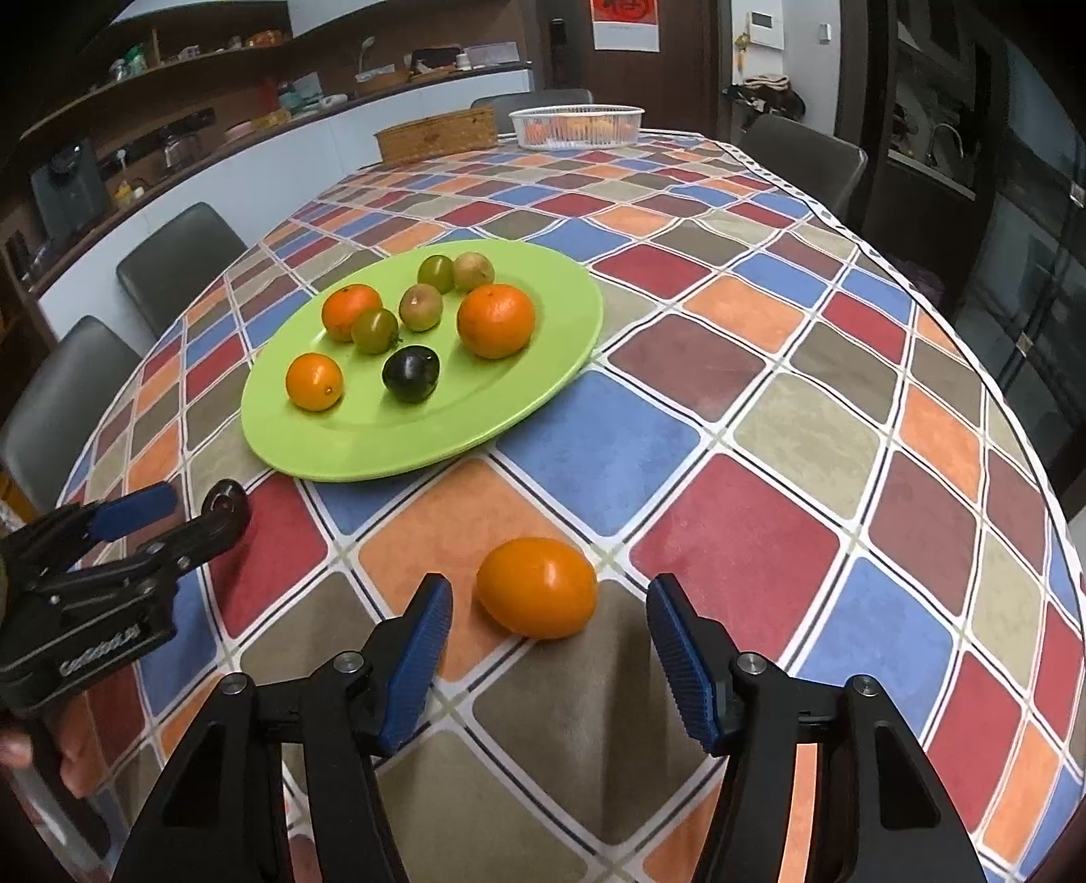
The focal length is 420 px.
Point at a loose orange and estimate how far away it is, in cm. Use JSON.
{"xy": [537, 588], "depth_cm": 11.7}
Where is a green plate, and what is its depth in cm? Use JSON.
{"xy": [320, 449], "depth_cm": 17.0}
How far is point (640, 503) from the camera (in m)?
0.159
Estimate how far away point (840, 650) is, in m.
0.114
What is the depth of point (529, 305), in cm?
19.7
